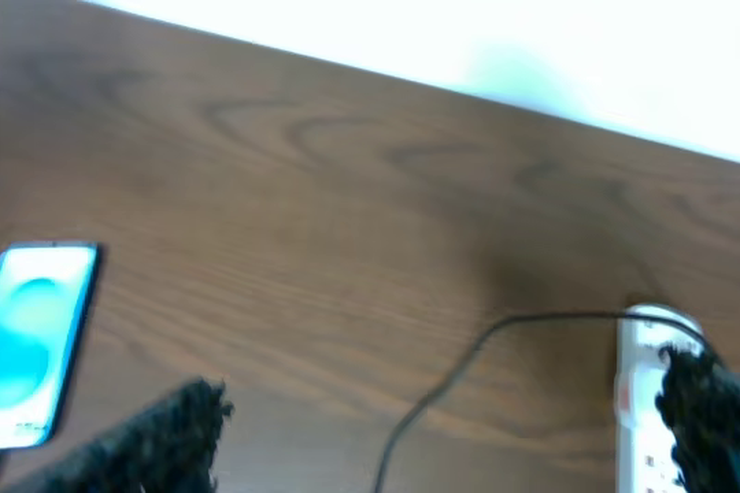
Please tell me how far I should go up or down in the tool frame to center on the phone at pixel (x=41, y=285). down 108 millimetres
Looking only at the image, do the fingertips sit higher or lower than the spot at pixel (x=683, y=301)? lower
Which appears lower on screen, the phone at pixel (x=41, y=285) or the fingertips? the fingertips
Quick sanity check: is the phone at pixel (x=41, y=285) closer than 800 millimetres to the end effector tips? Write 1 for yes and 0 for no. 1
